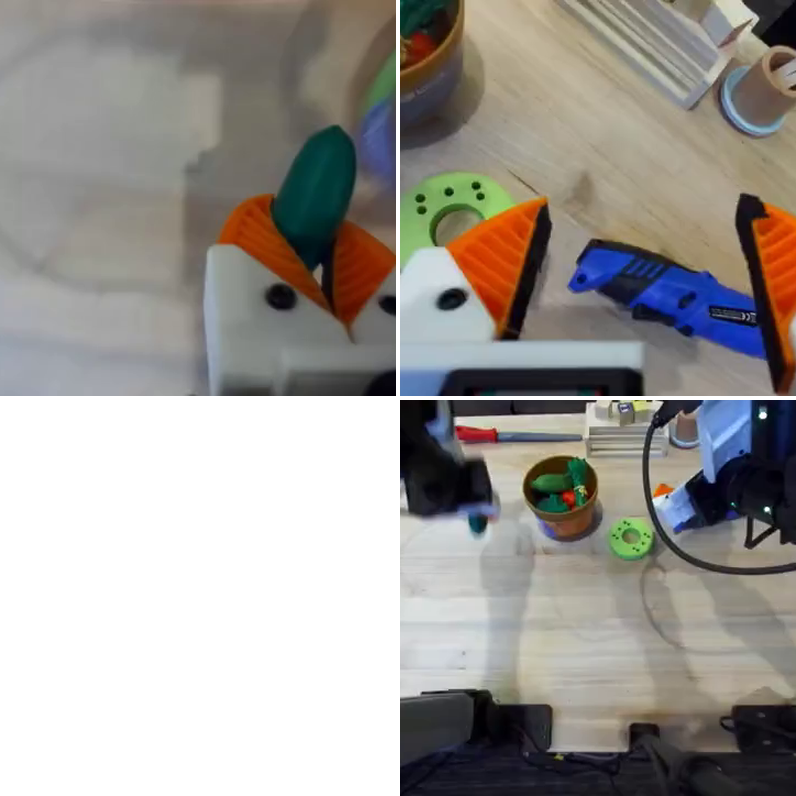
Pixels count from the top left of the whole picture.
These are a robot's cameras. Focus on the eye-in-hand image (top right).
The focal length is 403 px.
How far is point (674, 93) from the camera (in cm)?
40.2
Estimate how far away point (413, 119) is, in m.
0.286
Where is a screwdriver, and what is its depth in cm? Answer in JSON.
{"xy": [669, 297], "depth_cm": 30.7}
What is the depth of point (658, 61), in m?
0.398
